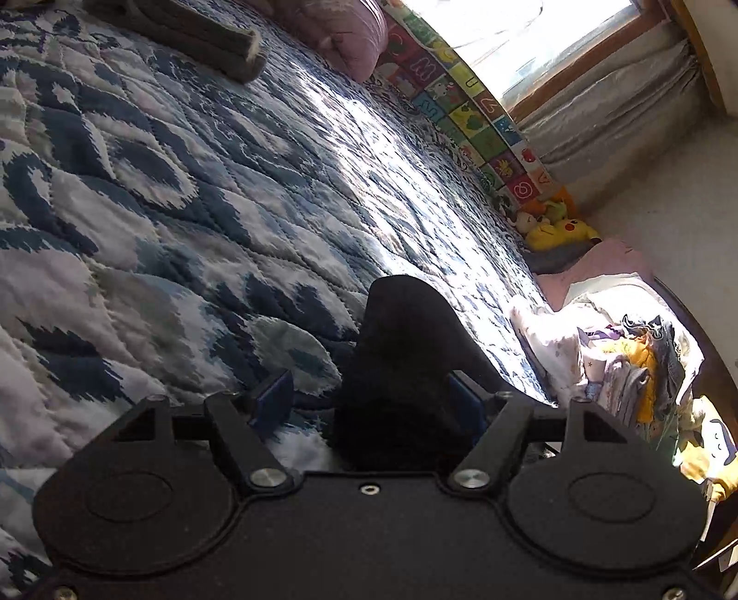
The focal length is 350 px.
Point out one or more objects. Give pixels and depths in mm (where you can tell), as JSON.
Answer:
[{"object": "dark garment", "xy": [401, 350]}, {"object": "quilted bed", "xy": [184, 184], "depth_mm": 170}]

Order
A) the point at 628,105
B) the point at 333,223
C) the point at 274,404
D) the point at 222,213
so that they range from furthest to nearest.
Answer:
the point at 628,105
the point at 333,223
the point at 222,213
the point at 274,404

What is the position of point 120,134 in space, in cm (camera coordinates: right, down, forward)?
(-14.7, -9.6, 14.5)

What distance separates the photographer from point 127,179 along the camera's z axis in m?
0.14

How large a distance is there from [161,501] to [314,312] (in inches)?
6.17

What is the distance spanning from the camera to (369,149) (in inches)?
21.99

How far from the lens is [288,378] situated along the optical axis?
13.2 centimetres

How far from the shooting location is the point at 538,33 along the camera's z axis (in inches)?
49.15

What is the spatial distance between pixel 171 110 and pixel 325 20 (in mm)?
973

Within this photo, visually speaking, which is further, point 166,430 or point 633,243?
point 633,243

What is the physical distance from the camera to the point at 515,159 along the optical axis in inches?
64.72

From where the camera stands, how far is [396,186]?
51.1cm

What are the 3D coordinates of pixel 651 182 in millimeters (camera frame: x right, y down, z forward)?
(1717, -703, 1489)

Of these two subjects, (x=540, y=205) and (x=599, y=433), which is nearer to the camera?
(x=599, y=433)

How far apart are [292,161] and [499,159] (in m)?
1.70

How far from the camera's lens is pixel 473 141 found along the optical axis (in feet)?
5.36

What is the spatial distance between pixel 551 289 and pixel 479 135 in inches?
34.66

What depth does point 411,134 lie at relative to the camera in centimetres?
124.5
